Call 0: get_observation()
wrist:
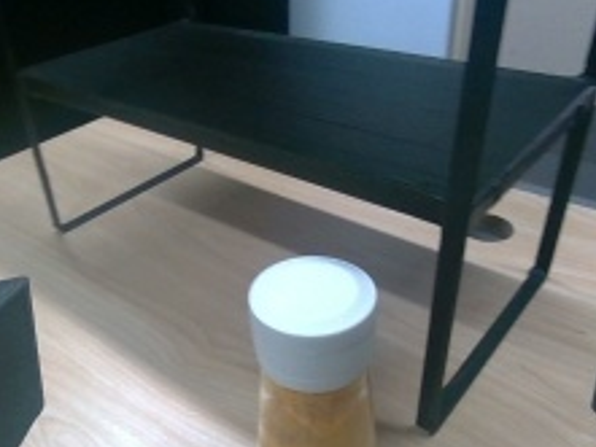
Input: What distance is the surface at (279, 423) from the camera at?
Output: 306 millimetres
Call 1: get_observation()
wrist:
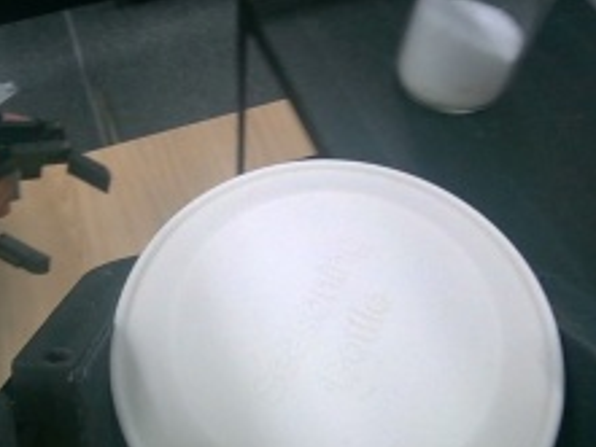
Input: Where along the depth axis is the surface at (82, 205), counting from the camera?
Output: 713 millimetres
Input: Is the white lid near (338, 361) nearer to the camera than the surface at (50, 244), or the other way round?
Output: The white lid near (338, 361)
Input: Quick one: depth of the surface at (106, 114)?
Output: 1538 millimetres
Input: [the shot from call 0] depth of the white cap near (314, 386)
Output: 281 millimetres
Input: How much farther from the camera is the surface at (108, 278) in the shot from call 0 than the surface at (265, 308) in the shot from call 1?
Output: 459 millimetres
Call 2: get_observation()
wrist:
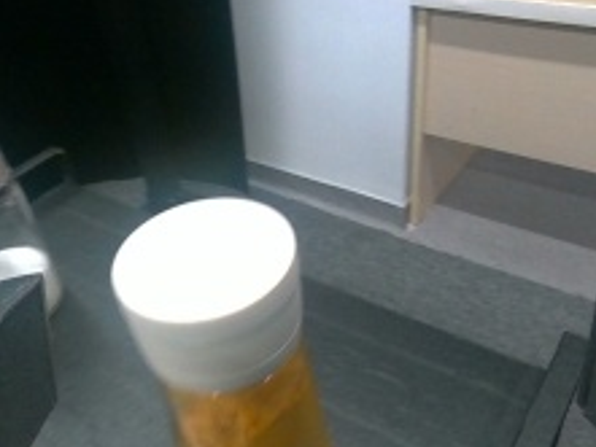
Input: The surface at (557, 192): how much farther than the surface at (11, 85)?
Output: 1176 millimetres
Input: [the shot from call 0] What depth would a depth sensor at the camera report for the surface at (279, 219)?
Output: 632 millimetres
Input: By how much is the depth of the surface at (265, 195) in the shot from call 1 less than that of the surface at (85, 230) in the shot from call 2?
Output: 365 millimetres
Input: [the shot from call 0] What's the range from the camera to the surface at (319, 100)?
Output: 433 millimetres
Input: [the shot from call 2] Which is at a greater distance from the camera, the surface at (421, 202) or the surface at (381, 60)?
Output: The surface at (421, 202)
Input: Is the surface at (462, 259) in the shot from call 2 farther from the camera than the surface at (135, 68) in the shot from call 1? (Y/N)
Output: Y
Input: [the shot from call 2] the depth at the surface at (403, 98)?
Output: 1770 millimetres
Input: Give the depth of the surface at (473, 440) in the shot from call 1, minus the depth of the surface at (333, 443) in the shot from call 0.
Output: -223 millimetres
